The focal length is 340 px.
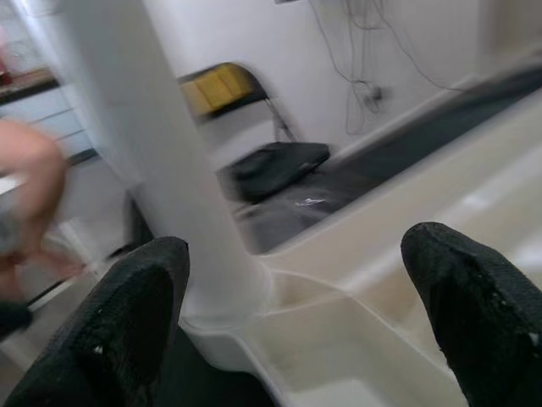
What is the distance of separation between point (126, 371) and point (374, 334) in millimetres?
135

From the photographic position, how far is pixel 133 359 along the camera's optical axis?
6.8 centimetres

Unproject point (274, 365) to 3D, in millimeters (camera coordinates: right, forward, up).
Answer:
(2, 182, -89)

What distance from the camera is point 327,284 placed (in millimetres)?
195

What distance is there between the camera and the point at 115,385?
0.205 ft

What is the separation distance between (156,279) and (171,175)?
9.4cm

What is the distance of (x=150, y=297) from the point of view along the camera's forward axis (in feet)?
0.242

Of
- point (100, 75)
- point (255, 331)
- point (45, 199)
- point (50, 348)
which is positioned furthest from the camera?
point (45, 199)

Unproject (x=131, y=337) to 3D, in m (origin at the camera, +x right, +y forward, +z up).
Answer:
(-0.028, 0.067, -0.027)

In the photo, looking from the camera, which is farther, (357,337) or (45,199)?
(45,199)

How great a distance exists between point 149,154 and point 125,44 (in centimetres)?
4.6

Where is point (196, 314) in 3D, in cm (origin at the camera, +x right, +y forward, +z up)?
(-4.4, 19.9, -6.7)

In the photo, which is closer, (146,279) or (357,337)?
(146,279)

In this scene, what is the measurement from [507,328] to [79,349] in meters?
0.075

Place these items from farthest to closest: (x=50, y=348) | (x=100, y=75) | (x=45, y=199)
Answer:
(x=45, y=199) > (x=100, y=75) > (x=50, y=348)

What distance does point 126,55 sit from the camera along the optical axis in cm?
13.7

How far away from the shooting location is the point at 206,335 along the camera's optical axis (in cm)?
19.6

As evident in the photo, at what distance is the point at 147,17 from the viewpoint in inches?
5.28

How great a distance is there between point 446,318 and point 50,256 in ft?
3.390

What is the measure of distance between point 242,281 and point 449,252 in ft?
0.426

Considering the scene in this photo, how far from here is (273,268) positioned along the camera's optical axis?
0.682ft

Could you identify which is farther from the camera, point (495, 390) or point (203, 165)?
point (203, 165)

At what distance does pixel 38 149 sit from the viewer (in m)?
0.872
